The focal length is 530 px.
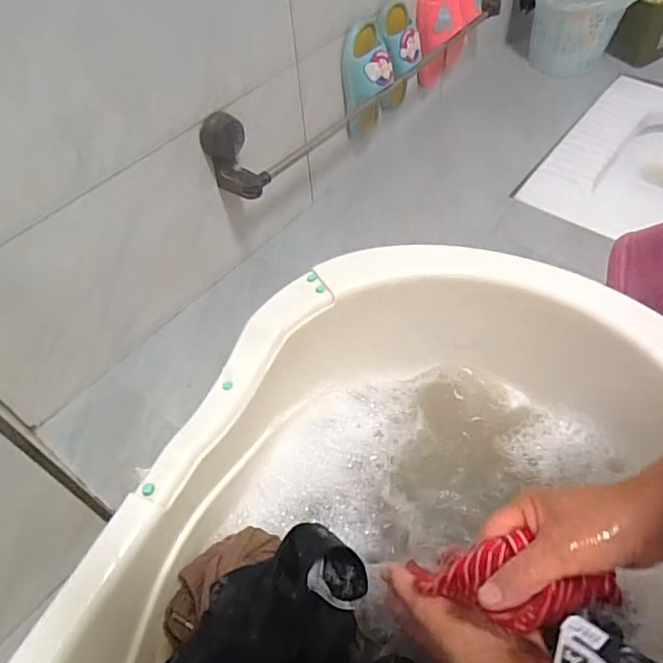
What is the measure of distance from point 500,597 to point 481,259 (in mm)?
381

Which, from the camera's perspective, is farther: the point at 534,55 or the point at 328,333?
the point at 534,55

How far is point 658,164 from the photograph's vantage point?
1165 millimetres

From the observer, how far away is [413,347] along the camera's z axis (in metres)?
0.66

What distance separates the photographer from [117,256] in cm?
72.6

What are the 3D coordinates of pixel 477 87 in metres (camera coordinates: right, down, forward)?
(0.347, -0.580, 1.226)

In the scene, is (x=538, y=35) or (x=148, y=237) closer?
(x=148, y=237)

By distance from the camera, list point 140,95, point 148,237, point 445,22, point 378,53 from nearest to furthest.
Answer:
point 140,95 < point 148,237 < point 378,53 < point 445,22

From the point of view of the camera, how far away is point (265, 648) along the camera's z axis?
42.4cm

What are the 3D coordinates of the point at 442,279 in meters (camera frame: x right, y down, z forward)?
(0.127, -0.060, 0.601)

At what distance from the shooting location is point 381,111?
40.32 inches

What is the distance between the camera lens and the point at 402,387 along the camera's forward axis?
2.239 ft

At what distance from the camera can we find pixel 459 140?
3.582 feet

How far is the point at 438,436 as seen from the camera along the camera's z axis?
624mm

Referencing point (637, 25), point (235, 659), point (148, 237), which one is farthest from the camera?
point (637, 25)

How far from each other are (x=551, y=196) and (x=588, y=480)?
62.7cm

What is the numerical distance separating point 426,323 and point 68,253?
44.5 cm

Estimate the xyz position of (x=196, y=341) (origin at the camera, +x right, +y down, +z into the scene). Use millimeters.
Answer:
(-212, 14, 845)

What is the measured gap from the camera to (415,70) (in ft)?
3.12

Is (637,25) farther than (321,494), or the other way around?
(637,25)

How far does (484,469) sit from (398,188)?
59.6 centimetres

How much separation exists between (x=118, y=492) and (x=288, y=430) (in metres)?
0.24

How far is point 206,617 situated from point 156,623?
72 millimetres
